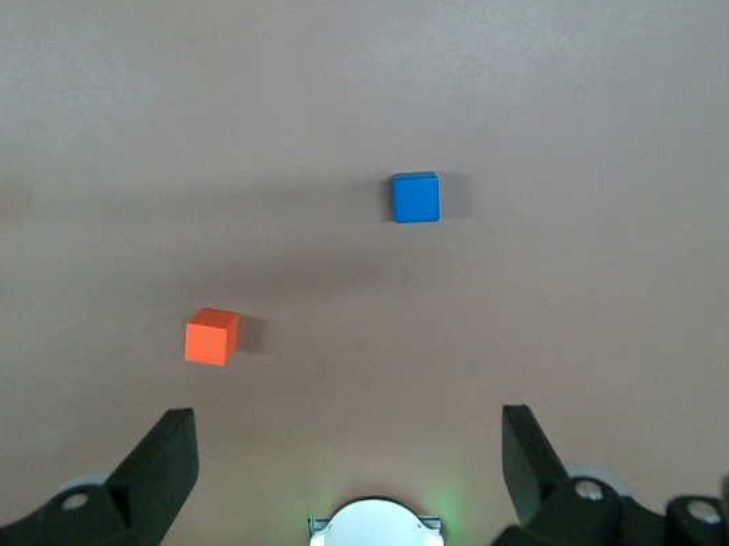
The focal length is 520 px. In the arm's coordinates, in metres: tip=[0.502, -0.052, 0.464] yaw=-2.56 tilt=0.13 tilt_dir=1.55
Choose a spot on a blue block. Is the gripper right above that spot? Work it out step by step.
Blue block: at (417, 188)
Where the gripper would land: (398, 194)
Error right in the image ≈ 0.020 m
Error up in the image ≈ 0.006 m
Image right, in the arm's axes = (cos(yaw), sin(yaw)) = (cos(-2.56), sin(-2.56)) = (-0.836, -0.549)
Image up, in the arm's axes = (-sin(yaw), cos(yaw)) = (0.549, -0.836)
Move = error right · image right + error up · image up = 0.020 · (-0.836, -0.549) + 0.006 · (0.549, -0.836) = (-0.013, -0.016) m
Goal = tip + move = (0.502, -0.052) + (-0.013, -0.016) = (0.489, -0.068) m
Distance to move = √((-0.013)² + (-0.016)²) = 0.021 m
Lined up (within 0.02 m)? 0.021 ≥ 0.02, so no
